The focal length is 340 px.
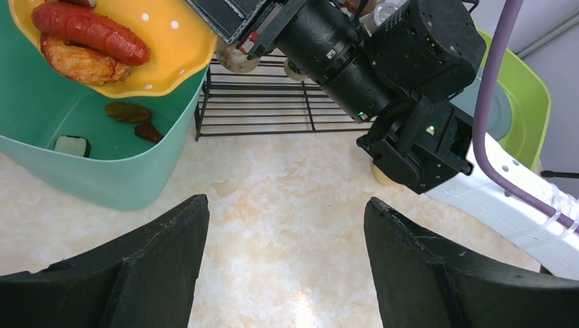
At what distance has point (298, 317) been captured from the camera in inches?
20.54

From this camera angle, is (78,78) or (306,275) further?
(306,275)

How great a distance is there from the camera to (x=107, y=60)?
11.04 inches

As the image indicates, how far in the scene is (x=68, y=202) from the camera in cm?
46.6

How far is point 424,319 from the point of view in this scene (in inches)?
3.35

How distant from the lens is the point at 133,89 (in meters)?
0.310

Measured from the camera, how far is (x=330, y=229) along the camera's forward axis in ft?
1.933

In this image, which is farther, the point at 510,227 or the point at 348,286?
the point at 348,286

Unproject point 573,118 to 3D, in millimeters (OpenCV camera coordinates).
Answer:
(707, -112, 846)

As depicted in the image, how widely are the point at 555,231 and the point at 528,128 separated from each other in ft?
2.043

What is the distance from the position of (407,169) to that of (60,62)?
11.76 inches

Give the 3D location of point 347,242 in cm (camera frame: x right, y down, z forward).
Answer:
(10.1, 13.7, 59.2)

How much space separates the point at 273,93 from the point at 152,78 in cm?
35.1

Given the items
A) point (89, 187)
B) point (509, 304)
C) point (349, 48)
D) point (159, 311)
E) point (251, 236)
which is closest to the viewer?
point (509, 304)

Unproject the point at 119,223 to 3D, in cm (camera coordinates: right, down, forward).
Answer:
(-24.4, 8.5, 48.0)

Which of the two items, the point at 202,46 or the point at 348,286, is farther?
the point at 348,286

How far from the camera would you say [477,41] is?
24.5 centimetres

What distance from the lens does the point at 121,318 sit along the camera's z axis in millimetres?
72

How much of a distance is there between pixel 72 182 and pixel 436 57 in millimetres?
372

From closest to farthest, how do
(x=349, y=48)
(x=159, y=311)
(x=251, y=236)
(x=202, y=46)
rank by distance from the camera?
(x=159, y=311) < (x=349, y=48) < (x=202, y=46) < (x=251, y=236)

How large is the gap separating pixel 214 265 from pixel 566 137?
0.908 meters

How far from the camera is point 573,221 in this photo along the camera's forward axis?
0.284 meters

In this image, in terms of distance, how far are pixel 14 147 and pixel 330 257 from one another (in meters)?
0.455
